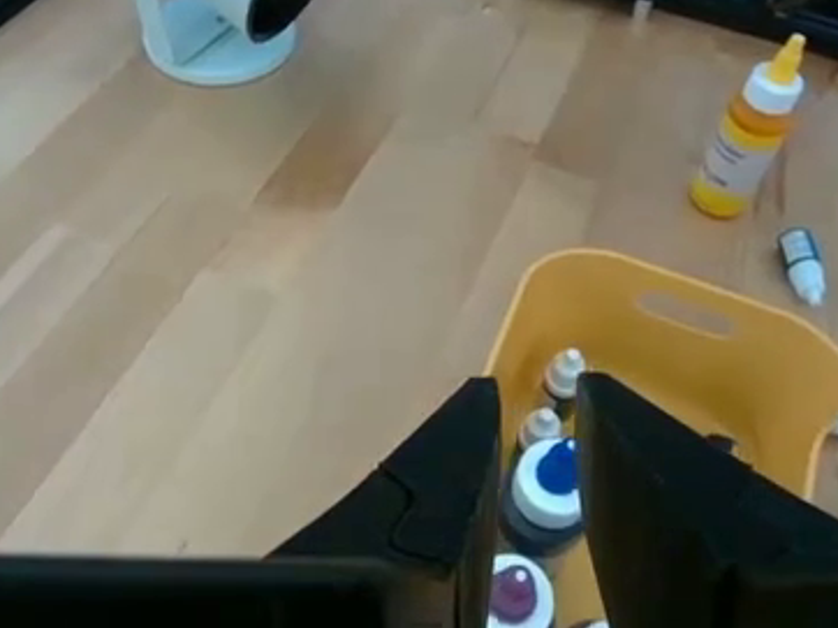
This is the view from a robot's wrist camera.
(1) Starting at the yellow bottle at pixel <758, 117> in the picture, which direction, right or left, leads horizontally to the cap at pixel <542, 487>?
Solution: Left
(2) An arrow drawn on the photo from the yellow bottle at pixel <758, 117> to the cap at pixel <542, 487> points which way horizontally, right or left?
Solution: Left
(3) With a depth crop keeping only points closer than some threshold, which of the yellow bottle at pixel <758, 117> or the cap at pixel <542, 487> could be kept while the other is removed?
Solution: The cap
